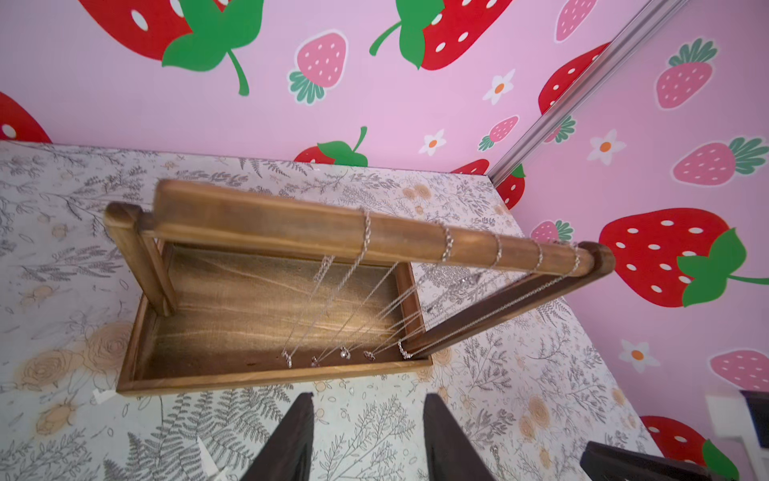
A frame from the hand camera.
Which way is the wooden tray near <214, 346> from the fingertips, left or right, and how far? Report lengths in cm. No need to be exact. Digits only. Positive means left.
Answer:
+16
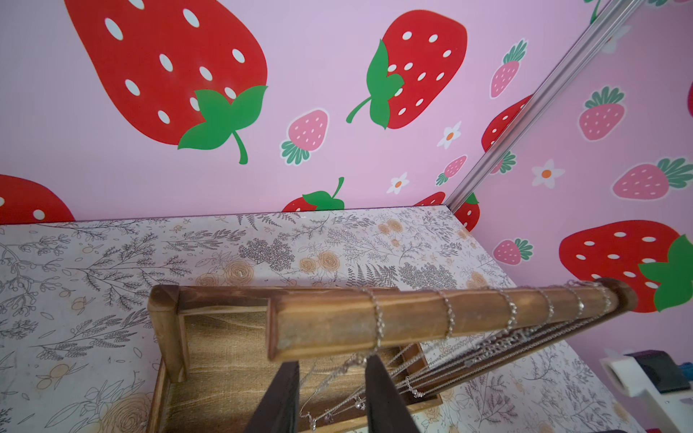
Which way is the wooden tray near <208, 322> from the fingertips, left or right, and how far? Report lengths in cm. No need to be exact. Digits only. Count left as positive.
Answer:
+15
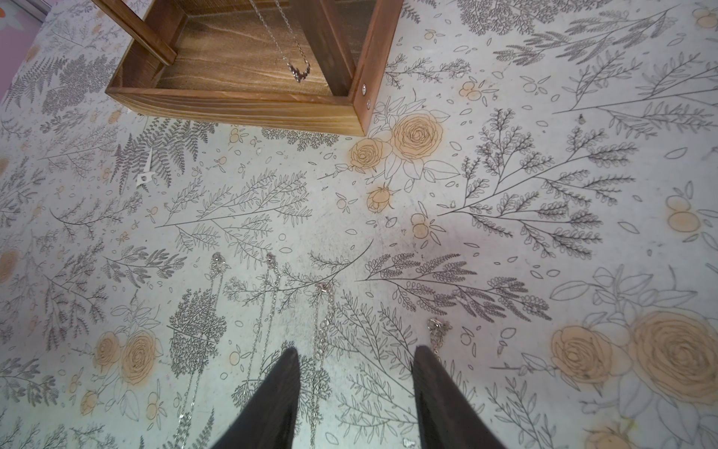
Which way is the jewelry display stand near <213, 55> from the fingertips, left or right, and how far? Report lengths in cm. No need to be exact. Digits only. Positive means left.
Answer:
+16
